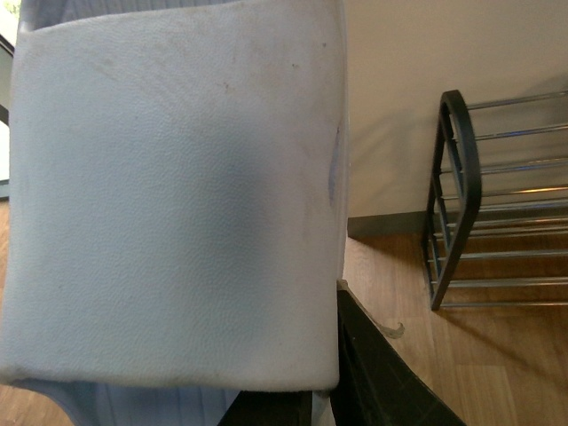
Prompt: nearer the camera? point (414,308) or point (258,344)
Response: Point (258,344)

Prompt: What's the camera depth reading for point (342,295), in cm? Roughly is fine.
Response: 8cm

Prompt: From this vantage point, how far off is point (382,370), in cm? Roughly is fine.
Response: 6cm

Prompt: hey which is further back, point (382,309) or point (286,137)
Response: Point (382,309)

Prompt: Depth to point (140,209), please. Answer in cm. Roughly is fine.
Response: 6cm

